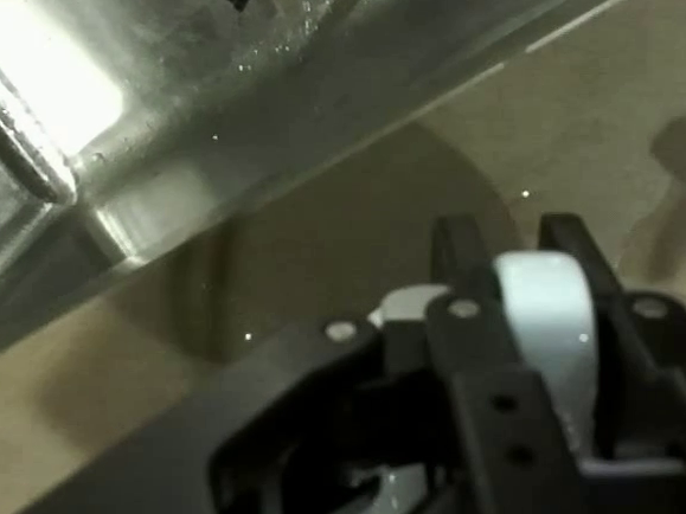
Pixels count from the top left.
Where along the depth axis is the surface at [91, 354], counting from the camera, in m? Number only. 0.262
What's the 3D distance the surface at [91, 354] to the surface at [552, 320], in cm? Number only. 16.7
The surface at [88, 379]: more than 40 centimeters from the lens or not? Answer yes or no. no
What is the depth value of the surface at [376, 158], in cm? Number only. 22.7
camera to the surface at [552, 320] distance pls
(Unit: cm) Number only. 13.5
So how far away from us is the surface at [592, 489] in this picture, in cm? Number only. 9.3
